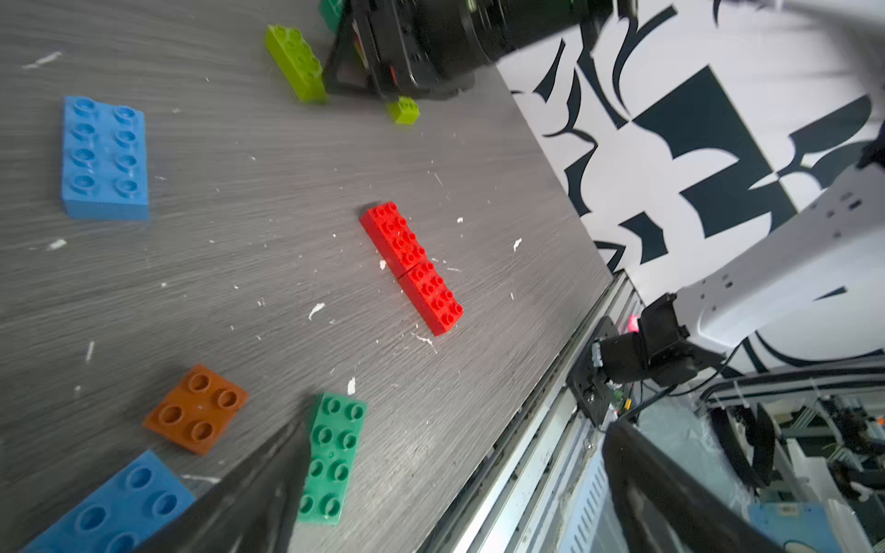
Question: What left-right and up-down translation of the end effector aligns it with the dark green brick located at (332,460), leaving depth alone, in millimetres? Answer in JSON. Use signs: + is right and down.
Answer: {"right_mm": -72, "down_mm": 97}

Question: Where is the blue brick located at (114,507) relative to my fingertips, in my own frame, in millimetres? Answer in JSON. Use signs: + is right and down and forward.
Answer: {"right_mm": -140, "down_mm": 54, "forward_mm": 10}

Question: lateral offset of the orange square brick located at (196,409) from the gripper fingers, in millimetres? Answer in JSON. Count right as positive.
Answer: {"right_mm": -131}

